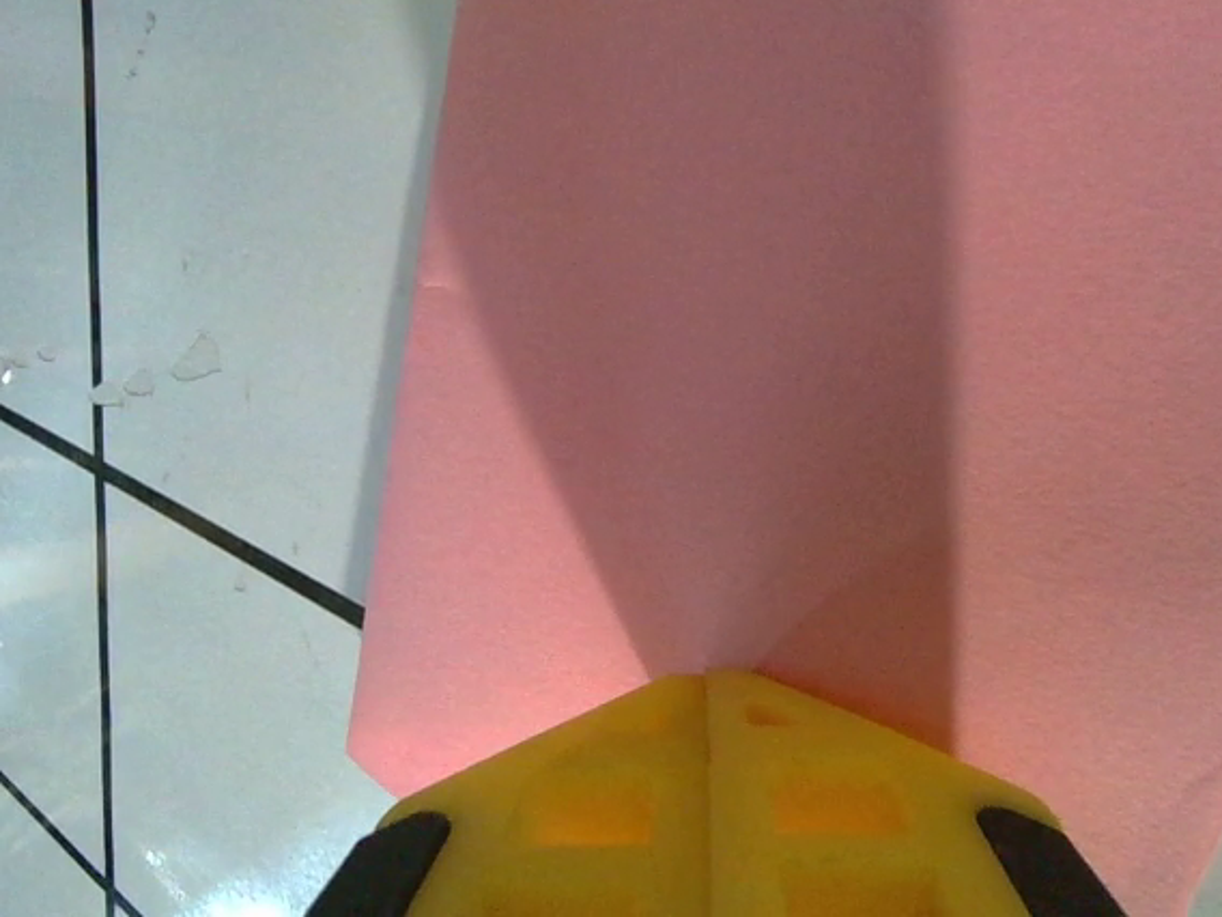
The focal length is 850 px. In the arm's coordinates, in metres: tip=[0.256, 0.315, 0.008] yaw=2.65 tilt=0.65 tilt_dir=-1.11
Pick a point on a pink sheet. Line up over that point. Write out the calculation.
Pink sheet: at (891, 345)
Going straight down, the gripper lands at: (716, 715)
Error right in the picture: about 0.021 m
Error up in the picture: about 0.042 m
Picture right, in the arm's axes = (cos(yaw), sin(yaw)) = (cos(2.65), sin(2.65)) = (-0.882, 0.472)
Picture up, in the arm's axes = (-sin(yaw), cos(yaw)) = (-0.472, -0.882)
Move = error right * picture right + error up * picture up = 0.021 * (-0.882, 0.472) + 0.042 * (-0.472, -0.882) = (-0.038, -0.027) m
New position = tip + move = (0.256, 0.315) + (-0.038, -0.027) = (0.218, 0.288) m
Length of the move = sqrt((-0.038)^2 + (-0.027)^2) = 0.047 m
Lined up to begin with (within 0.02 m)? 0.047 >= 0.02, so no
